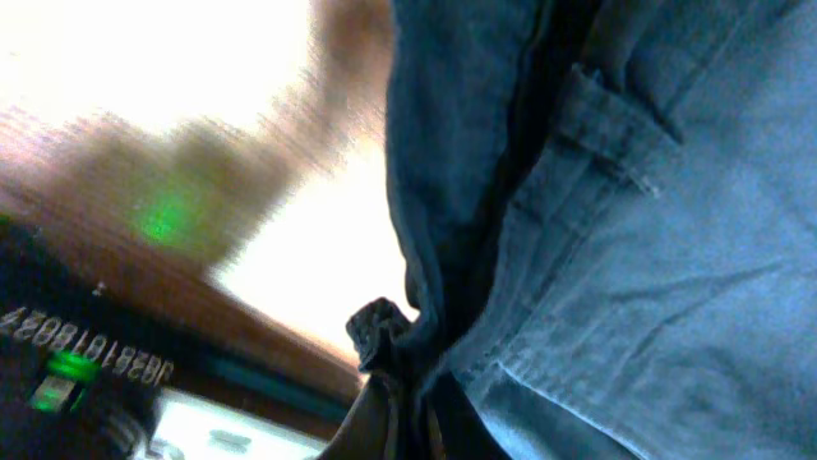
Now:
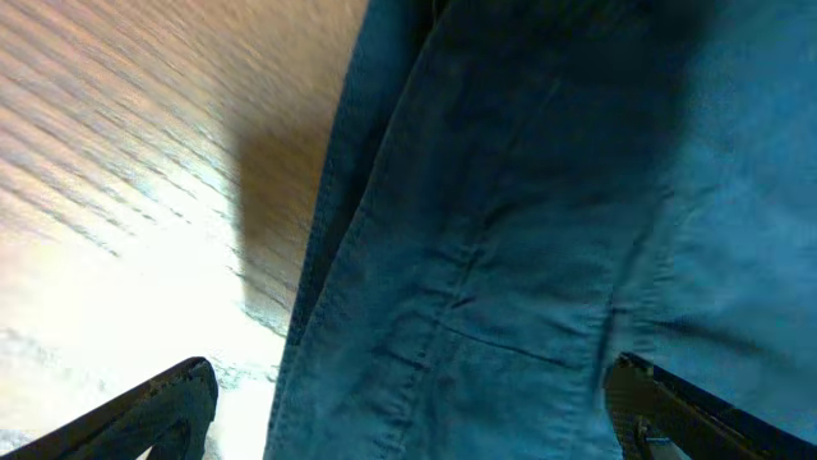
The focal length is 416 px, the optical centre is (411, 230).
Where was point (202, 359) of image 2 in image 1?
on the gripper
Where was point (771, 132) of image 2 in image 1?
out of view
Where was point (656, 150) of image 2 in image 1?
out of view
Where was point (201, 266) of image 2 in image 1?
out of view
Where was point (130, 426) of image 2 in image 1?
on the gripper
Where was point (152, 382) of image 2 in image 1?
on the gripper
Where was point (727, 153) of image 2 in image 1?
out of view
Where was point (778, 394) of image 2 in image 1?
out of view
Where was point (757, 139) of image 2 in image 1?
out of view
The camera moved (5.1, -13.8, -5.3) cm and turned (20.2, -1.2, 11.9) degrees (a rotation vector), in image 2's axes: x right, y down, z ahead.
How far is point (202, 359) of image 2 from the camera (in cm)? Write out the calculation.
Same point in image 1: it moves with the camera, so can't triangulate
Estimated depth ≈ 9.1 cm
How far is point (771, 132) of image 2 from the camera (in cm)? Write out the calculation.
Same point in image 1: out of view, so can't triangulate
Estimated depth ≈ 16.9 cm
